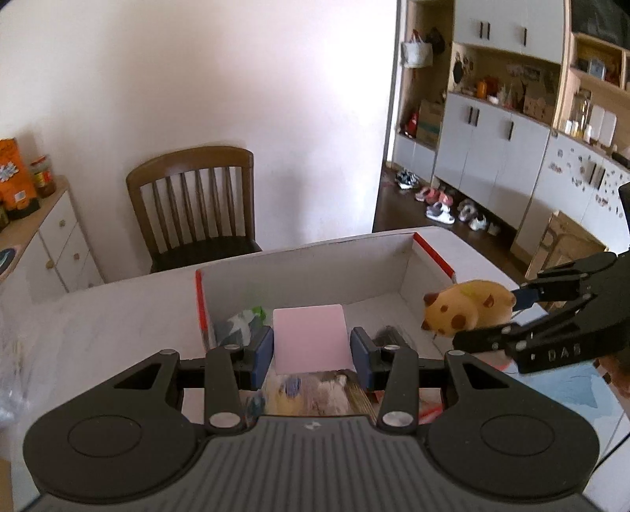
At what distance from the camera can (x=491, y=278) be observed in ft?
1.577

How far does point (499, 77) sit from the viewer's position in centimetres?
175.9

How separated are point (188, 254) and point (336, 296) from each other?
2.676ft

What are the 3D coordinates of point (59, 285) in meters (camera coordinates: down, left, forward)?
(0.069, 0.752, 0.637)

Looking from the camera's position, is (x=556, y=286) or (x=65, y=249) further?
(x=65, y=249)

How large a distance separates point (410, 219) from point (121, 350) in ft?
7.246

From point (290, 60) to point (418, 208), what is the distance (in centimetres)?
181.7

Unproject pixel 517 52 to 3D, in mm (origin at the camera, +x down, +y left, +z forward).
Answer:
(-1473, -1443, 1289)

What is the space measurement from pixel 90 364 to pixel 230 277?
24.7 centimetres

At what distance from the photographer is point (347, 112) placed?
1.071 m

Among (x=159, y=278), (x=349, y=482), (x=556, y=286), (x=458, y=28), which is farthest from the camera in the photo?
(x=458, y=28)

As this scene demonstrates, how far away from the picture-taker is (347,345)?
14.3 centimetres

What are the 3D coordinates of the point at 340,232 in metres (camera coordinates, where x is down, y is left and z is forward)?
(-0.146, -0.136, 1.436)

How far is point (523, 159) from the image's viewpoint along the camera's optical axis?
159.6 centimetres

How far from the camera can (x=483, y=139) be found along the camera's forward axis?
6.147ft

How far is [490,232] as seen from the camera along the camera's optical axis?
2067mm

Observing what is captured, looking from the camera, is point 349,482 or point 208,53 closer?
point 349,482

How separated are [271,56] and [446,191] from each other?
2.159 m

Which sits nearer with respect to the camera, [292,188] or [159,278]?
[159,278]

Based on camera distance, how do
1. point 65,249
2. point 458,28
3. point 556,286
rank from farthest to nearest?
point 458,28
point 65,249
point 556,286

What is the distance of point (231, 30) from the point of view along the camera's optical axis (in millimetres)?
723

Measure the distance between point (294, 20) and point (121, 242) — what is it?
1.059 m

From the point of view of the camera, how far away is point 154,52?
0.669 m
